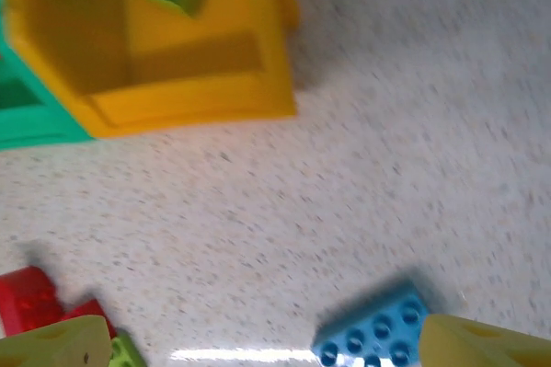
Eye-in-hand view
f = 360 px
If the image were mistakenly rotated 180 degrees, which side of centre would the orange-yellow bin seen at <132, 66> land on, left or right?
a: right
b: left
a

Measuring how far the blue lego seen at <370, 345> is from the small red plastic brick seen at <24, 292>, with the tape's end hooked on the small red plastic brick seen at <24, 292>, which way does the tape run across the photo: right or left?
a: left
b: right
b

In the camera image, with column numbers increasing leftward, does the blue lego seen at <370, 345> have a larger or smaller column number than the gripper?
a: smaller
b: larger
a

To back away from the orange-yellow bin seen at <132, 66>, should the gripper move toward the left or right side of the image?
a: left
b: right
b

